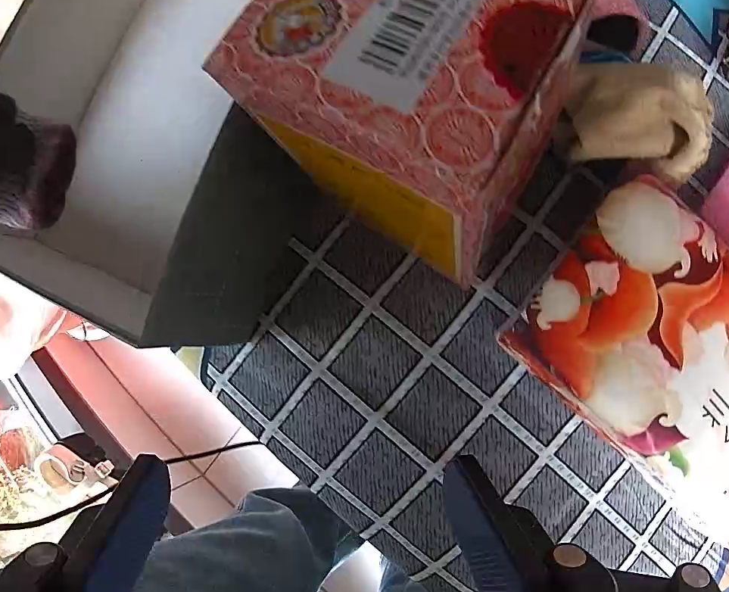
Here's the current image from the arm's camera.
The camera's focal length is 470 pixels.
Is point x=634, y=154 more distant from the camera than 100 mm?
yes

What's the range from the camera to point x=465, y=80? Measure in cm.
Depth: 8.0 cm.

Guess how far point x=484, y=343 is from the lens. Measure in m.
It's about 0.217 m away.

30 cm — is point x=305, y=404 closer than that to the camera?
yes

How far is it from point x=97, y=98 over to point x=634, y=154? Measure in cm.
That's roughly 33.0 cm.

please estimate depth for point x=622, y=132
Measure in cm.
Close to 15.0 cm.

